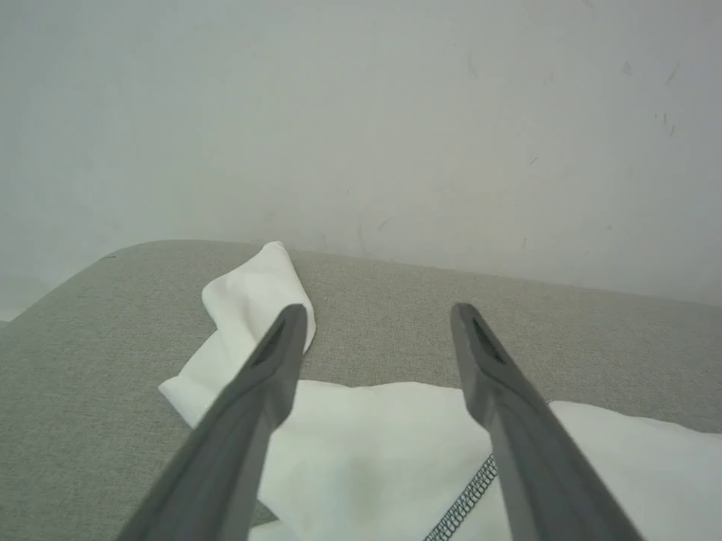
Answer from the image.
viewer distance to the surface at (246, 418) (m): 0.07
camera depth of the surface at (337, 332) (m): 0.31
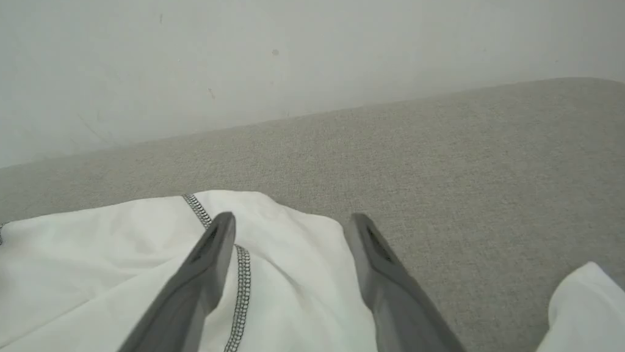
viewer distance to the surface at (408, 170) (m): 0.27
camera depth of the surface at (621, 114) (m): 0.30
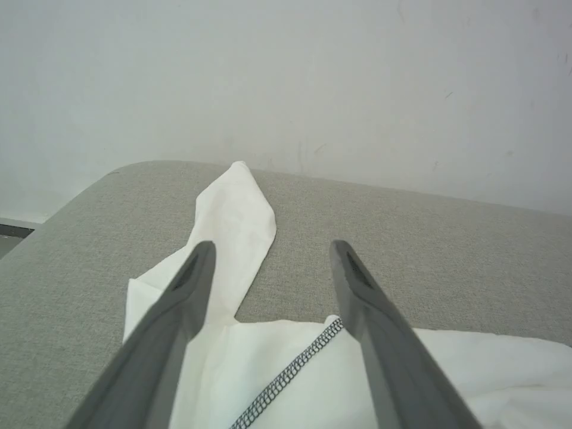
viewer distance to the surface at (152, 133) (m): 0.61
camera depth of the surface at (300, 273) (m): 0.27
